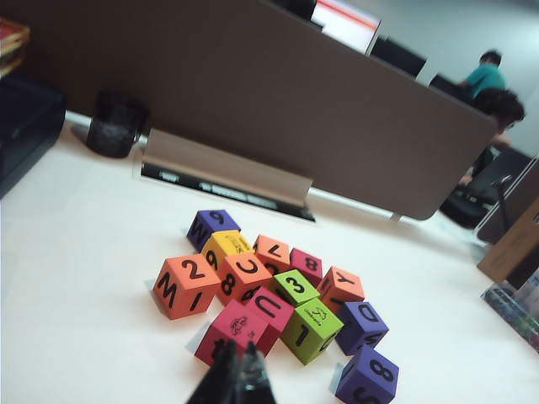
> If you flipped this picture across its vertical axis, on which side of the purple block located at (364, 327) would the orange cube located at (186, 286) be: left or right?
right
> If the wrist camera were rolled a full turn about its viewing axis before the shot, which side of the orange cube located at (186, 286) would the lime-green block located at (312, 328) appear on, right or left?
right
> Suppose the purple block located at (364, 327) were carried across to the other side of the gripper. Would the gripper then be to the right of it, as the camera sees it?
yes
